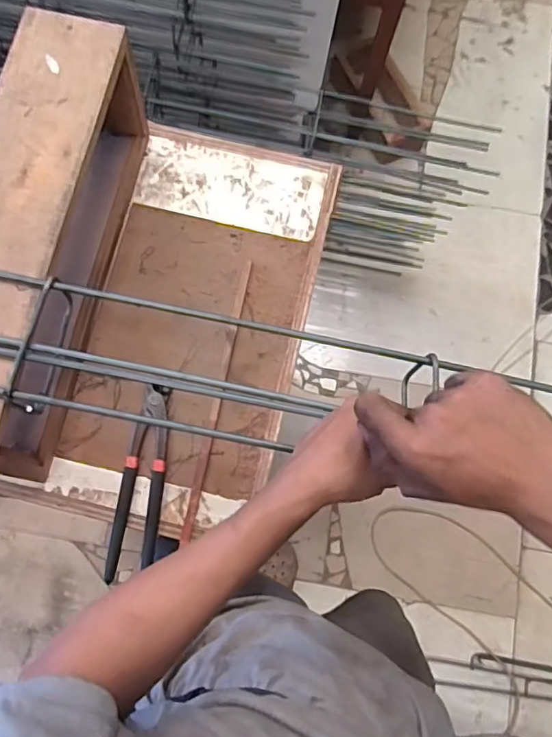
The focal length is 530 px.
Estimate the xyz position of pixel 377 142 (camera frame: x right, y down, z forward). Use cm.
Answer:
(31.2, -70.2, 175.9)

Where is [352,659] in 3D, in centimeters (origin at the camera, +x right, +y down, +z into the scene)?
(7.4, 28.6, 50.0)

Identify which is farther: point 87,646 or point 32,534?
point 32,534

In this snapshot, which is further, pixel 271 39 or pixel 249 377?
pixel 271 39

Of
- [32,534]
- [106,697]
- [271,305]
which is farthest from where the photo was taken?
[32,534]

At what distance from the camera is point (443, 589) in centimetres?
142.9

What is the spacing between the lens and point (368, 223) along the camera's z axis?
5.458 feet

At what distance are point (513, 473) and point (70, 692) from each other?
0.955 feet

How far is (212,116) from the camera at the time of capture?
1436 mm

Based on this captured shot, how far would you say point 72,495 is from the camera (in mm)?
553

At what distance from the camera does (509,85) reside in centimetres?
194.7

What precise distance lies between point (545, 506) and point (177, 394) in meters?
0.400

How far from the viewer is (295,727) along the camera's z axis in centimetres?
33.8

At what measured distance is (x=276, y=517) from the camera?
0.357 metres

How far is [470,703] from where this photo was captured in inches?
53.46

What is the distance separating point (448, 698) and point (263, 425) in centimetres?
120.8

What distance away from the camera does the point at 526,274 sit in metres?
1.707

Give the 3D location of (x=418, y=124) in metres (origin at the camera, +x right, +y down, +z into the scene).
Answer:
(0.435, -0.746, 1.748)

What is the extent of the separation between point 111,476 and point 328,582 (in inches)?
40.38

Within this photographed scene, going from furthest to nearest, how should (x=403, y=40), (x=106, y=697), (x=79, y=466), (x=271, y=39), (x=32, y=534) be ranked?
1. (x=403, y=40)
2. (x=32, y=534)
3. (x=271, y=39)
4. (x=79, y=466)
5. (x=106, y=697)

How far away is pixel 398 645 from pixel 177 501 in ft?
1.091

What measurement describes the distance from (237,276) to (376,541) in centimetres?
104.6

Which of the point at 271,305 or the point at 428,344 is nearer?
the point at 271,305
